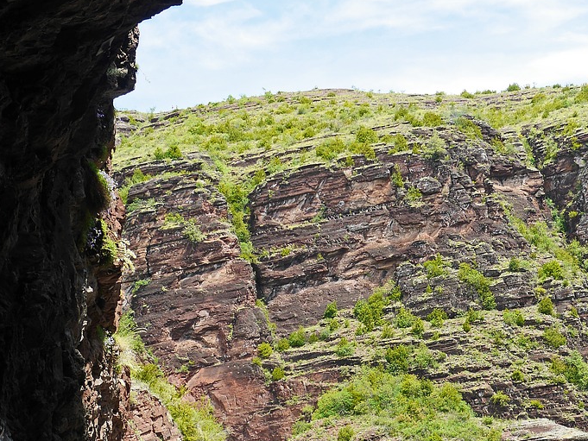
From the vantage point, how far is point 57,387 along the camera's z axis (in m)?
13.0

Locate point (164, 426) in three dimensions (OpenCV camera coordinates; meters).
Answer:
(-6.61, 10.56, 52.98)

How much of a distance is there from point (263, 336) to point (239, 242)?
794 cm

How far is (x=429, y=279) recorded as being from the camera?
73.6 m

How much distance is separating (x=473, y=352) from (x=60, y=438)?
55.2 m

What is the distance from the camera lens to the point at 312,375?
227 ft

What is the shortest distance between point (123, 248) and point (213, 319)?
57785 mm

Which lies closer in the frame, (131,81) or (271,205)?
(131,81)

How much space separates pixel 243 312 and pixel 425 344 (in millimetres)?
14409

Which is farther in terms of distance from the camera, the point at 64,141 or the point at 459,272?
the point at 459,272

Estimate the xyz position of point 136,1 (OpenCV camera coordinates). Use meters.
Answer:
(-1.77, -2.49, 12.20)

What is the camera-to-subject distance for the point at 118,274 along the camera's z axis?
16776 mm

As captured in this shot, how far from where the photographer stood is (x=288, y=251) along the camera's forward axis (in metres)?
77.7

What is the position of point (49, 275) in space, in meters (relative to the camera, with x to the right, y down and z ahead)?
(-3.02, 0.70, 13.15)

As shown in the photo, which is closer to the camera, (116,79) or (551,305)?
(116,79)

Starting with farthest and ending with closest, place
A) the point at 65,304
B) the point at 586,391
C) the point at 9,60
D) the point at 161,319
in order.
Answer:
1. the point at 161,319
2. the point at 586,391
3. the point at 65,304
4. the point at 9,60

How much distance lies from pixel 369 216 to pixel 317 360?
509 inches

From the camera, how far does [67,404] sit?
13.3 metres

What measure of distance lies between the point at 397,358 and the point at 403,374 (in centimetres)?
142

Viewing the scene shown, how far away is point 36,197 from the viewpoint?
43.2 feet

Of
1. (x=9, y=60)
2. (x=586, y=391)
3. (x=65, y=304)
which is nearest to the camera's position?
(x=9, y=60)

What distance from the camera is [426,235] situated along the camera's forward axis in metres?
76.2

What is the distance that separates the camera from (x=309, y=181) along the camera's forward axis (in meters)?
79.6
